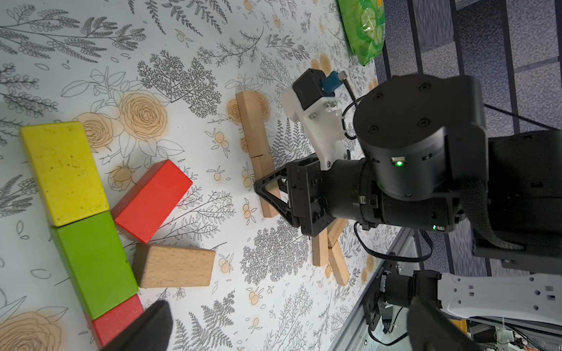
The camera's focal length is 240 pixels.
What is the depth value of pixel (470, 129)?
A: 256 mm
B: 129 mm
B
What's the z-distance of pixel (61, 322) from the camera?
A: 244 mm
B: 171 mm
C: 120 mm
B
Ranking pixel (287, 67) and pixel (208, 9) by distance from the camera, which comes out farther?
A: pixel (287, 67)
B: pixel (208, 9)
A
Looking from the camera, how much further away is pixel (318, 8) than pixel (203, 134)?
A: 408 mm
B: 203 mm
B
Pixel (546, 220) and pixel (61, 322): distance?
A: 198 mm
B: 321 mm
B
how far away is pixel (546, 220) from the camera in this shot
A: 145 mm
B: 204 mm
A
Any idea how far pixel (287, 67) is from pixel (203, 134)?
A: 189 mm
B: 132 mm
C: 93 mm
A
